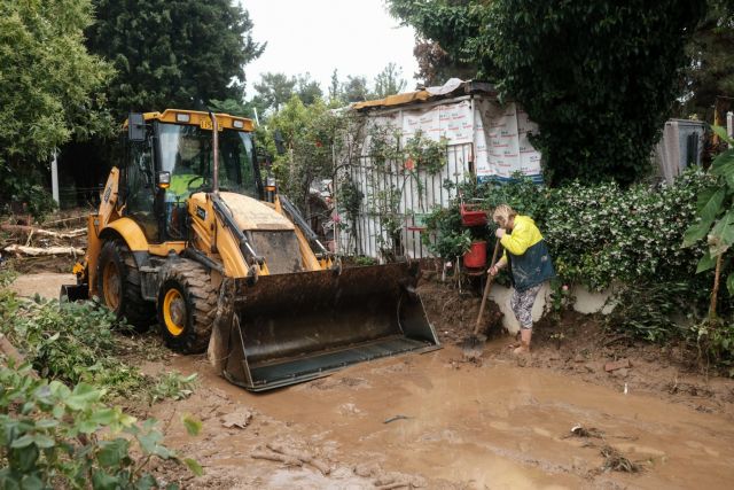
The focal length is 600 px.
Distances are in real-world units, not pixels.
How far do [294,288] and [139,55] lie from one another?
16779mm

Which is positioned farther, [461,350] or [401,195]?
[401,195]

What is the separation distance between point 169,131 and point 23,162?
3765mm

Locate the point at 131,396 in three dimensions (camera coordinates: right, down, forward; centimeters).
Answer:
(-210, 135, 533)

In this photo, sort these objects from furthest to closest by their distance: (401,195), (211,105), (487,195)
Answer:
1. (211,105)
2. (401,195)
3. (487,195)

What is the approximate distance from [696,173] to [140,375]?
605 cm

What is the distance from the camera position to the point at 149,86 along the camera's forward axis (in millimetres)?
20312

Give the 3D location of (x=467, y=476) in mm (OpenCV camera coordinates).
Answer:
(668, 1542, 3980)

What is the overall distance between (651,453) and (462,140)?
6.38 meters

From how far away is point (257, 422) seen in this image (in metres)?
5.05

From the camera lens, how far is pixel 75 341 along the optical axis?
5.61 metres

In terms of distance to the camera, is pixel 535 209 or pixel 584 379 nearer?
pixel 584 379

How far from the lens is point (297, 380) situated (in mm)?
5906

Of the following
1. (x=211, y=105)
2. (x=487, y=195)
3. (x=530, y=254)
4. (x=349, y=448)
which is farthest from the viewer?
(x=211, y=105)

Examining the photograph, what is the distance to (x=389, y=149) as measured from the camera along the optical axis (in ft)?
35.0

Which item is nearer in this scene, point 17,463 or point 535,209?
point 17,463

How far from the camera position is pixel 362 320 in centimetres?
723

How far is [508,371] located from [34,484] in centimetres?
519

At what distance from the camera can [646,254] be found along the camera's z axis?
253 inches

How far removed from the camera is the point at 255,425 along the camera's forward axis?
5004 millimetres

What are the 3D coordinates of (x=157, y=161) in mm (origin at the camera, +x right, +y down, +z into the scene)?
(-2580, -1032, 7371)

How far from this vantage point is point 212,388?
5.82 m

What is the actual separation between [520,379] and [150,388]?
3.68 meters
